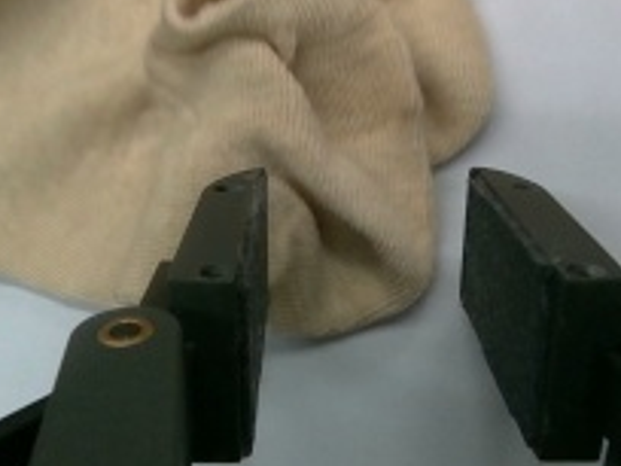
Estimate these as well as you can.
| estimated 3D distance, the point at [342, 318] to the point at [7, 211] | 3 inches |
| straight-line distance the point at [226, 98] to the point at [312, 434] | 2 inches |
| the point at [284, 193]/the point at [7, 211] farther from lens | The point at [7, 211] |
| the point at [226, 98] depth value | 4 inches |
| depth reading for the point at [512, 430] | 4 inches |
